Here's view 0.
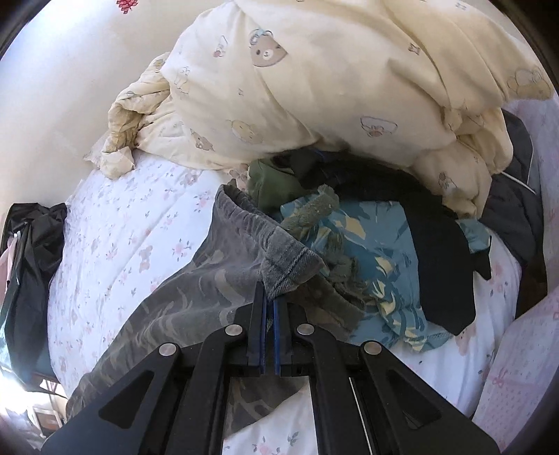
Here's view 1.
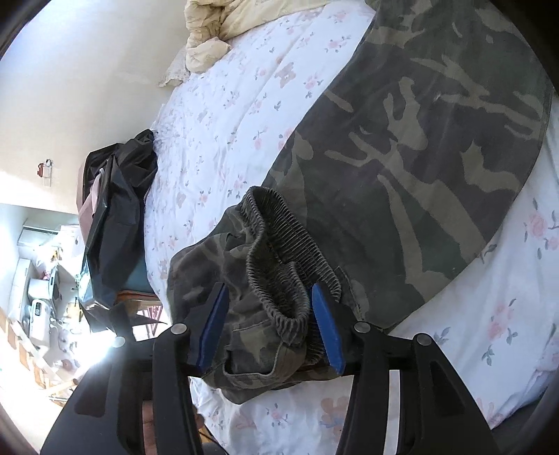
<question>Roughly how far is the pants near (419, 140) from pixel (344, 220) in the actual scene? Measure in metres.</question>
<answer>about 0.12 metres</answer>
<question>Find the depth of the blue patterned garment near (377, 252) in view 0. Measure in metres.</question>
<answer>about 0.18 metres</answer>
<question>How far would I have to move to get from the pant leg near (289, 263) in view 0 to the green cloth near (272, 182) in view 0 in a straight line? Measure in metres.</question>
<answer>about 0.13 metres</answer>
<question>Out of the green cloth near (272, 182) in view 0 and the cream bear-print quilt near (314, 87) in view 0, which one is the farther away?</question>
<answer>the green cloth</answer>
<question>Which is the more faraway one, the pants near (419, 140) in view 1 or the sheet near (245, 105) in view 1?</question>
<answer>the sheet</answer>
